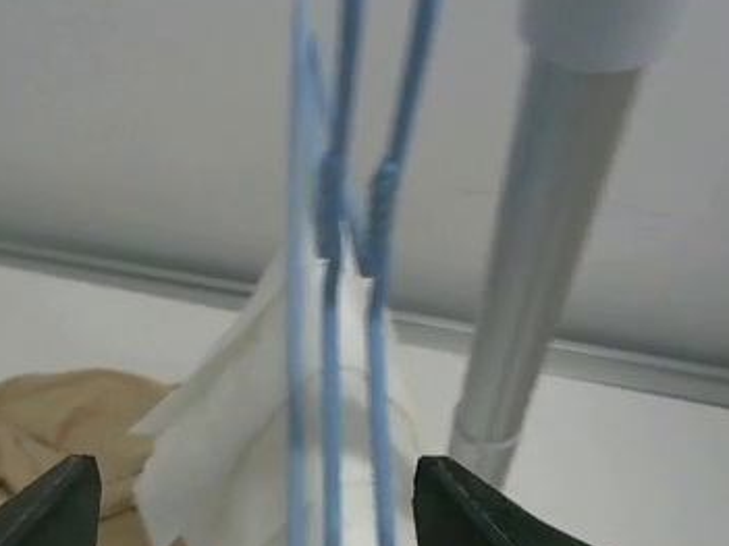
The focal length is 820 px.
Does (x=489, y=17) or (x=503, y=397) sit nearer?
(x=503, y=397)

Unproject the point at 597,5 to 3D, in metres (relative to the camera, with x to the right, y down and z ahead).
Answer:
(0.035, -0.041, 0.133)

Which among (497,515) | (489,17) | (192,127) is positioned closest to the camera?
(497,515)

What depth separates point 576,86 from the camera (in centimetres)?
14.6

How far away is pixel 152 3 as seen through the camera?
621 mm

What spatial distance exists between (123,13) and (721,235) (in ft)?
1.651

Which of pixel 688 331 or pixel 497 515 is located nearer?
pixel 497 515

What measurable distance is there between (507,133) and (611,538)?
1.120 ft

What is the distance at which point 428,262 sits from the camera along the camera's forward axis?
0.783m

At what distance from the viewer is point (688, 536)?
691 millimetres

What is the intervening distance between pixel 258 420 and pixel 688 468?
21.46 inches

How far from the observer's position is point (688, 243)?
706 millimetres

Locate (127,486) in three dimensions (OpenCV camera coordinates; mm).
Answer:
(-194, 176, 644)

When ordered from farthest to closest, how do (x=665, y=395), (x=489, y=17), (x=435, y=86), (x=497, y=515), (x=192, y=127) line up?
(x=665, y=395), (x=192, y=127), (x=435, y=86), (x=489, y=17), (x=497, y=515)

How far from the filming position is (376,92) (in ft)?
2.129

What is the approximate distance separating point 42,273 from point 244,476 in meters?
0.584

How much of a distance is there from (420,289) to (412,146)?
17.8cm

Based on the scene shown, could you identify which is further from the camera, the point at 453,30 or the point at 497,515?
the point at 453,30

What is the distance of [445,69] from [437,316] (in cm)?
27.8

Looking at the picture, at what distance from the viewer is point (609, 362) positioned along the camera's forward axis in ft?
2.607

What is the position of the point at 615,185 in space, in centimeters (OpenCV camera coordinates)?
(19.5, -6.7, 67.4)

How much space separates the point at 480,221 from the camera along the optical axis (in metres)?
0.732

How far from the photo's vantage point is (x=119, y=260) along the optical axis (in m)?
0.851
